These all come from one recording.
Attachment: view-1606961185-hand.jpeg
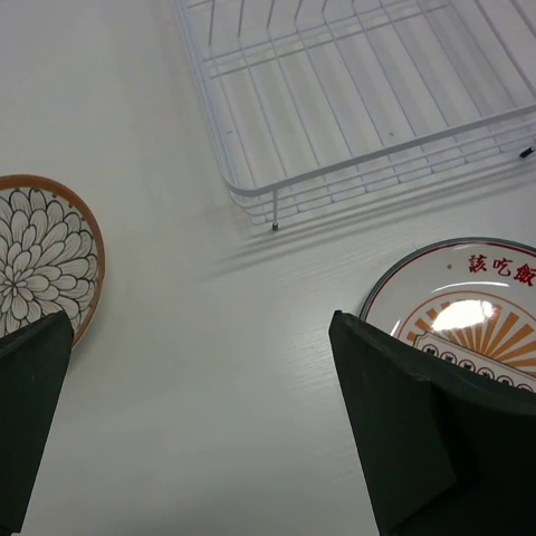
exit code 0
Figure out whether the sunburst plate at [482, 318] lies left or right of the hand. right
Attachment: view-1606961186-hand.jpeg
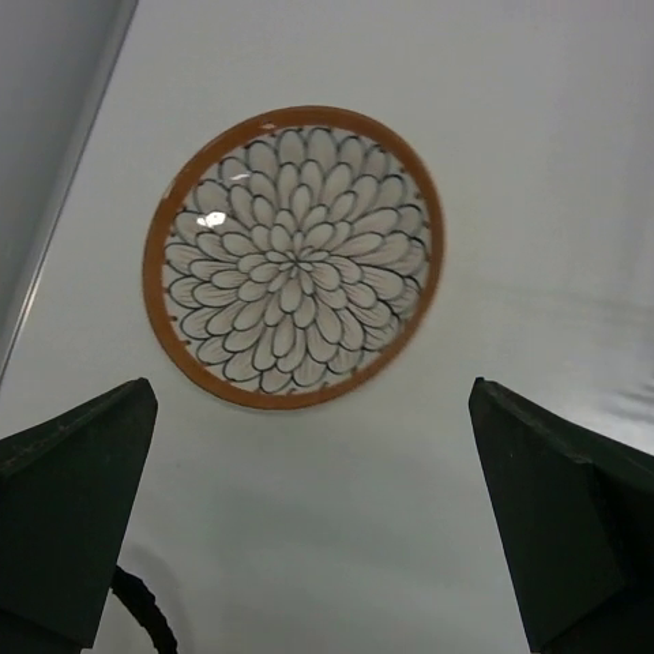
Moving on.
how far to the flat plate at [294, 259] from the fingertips 22.6 centimetres
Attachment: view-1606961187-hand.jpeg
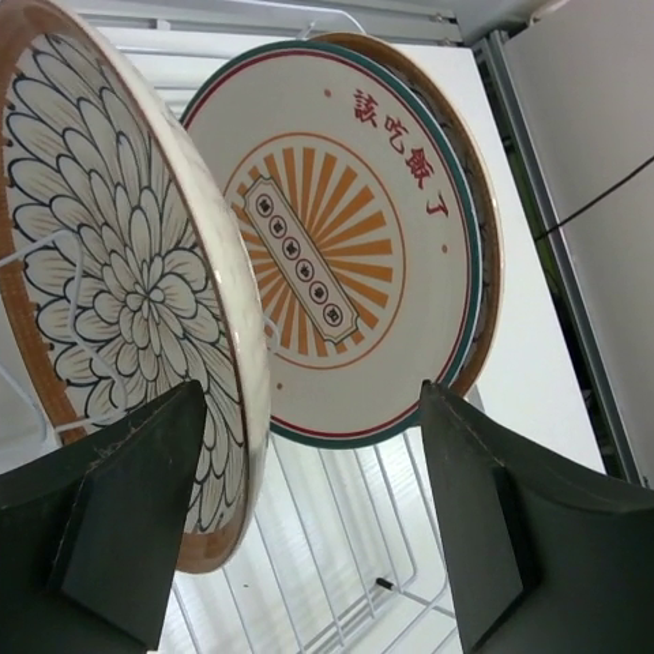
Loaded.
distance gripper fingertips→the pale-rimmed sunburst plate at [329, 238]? 13.6 centimetres
